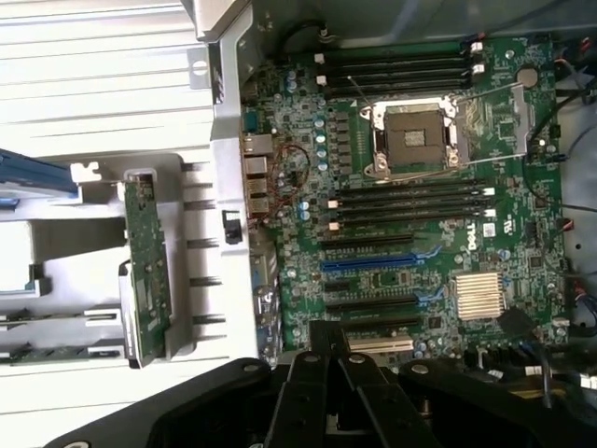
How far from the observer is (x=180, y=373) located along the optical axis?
1.259 feet

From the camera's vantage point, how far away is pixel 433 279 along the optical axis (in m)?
0.365

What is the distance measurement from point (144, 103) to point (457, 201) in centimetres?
33.2

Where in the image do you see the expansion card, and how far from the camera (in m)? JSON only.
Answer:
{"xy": [145, 271], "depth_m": 0.316}

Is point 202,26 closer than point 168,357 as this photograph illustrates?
Yes

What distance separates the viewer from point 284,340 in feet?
1.199

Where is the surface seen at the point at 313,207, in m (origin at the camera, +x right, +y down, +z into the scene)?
(0.016, -0.020, 0.361)

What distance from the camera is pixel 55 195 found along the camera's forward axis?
33.4 centimetres

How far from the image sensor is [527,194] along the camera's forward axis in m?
0.362

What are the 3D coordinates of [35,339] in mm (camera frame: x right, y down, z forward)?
(-269, 114, 372)

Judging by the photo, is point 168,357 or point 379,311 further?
point 379,311

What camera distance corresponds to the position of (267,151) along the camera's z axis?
0.329 metres

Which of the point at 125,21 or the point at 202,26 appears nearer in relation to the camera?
the point at 202,26

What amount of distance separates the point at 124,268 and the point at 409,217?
0.862 ft

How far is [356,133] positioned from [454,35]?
130 mm

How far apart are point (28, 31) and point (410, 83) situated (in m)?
0.394

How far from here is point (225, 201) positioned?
0.209 meters

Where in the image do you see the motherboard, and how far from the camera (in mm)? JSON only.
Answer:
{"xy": [522, 253], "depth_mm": 364}

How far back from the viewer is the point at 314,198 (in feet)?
1.183

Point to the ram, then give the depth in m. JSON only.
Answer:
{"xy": [61, 353], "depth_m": 0.365}
